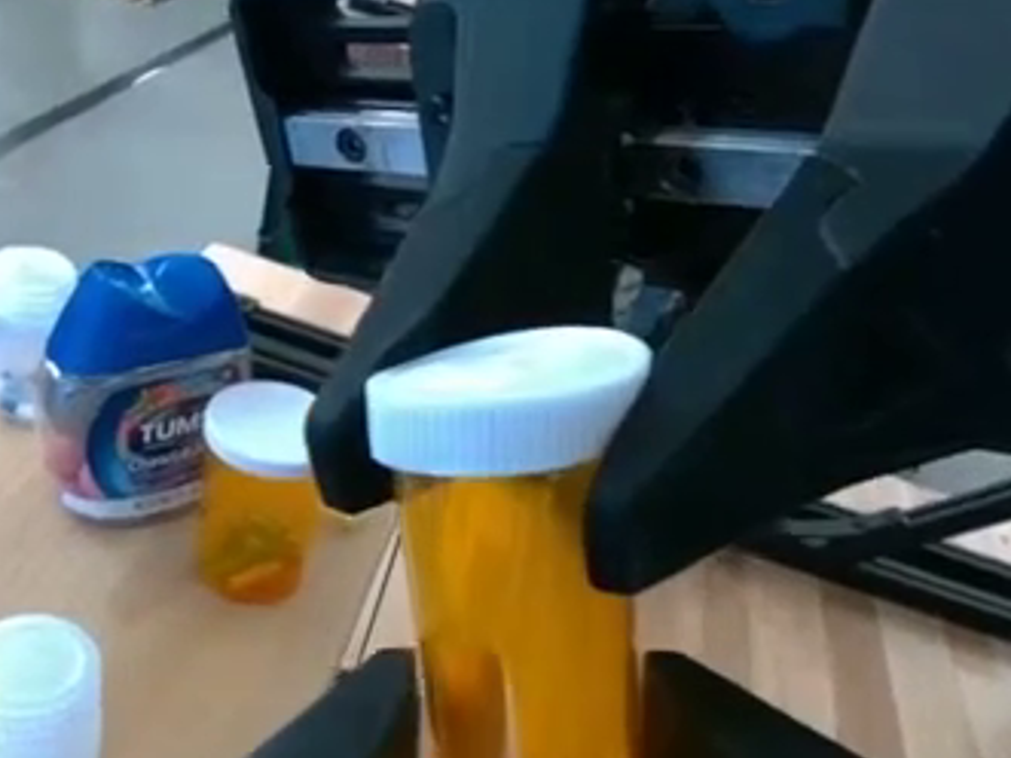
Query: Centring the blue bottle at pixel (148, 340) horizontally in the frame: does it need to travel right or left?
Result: Right.
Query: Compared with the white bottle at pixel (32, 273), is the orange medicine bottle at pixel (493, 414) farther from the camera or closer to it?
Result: Closer.
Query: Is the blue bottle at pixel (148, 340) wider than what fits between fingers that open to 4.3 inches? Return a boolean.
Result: False
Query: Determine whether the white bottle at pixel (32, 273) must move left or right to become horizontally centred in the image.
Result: Right.
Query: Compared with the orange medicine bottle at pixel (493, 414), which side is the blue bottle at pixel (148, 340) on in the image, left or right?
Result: Left.
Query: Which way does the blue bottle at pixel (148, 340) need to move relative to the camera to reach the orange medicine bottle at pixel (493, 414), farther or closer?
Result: Closer.
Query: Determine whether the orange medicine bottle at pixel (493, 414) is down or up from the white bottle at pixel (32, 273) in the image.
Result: Down.
